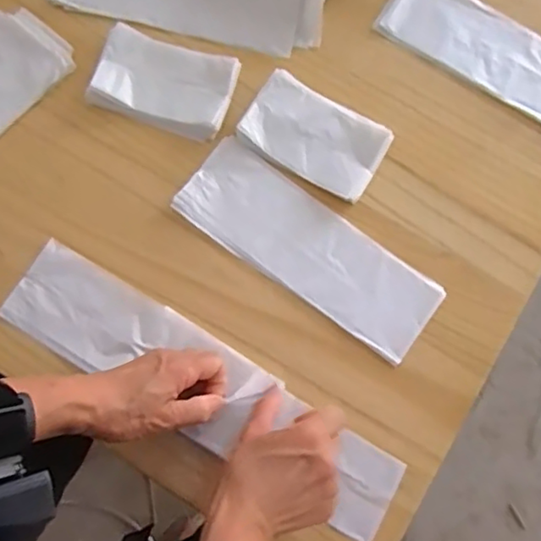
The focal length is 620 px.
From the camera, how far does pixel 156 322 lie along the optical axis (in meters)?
0.543

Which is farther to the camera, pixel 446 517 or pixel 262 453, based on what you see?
pixel 446 517

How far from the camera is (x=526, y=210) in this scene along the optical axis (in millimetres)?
588

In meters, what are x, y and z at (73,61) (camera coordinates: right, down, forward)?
(-0.189, -0.200, 0.591)

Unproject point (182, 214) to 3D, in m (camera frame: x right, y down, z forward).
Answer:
(-0.080, -0.051, 0.562)

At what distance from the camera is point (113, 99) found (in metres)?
0.569

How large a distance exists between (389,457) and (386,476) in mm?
15

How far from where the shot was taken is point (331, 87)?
0.605 metres

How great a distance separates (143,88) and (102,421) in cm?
31.4

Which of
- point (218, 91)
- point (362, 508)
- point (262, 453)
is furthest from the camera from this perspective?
point (218, 91)

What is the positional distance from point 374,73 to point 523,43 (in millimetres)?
156

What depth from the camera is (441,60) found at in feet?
2.022

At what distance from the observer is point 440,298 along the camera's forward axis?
0.556 metres

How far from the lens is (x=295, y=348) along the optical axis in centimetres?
54.4

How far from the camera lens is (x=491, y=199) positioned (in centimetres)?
59.2

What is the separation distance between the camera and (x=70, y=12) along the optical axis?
60.5 centimetres

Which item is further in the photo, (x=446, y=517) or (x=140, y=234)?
(x=446, y=517)

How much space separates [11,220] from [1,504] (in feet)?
0.879

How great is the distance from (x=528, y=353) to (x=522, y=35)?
0.555 m

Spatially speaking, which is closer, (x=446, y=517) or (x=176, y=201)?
(x=176, y=201)

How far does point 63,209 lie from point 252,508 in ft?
1.022

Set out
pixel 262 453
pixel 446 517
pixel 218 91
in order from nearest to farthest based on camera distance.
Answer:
1. pixel 262 453
2. pixel 218 91
3. pixel 446 517

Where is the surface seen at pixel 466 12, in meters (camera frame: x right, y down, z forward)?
(0.198, -0.262, 0.629)
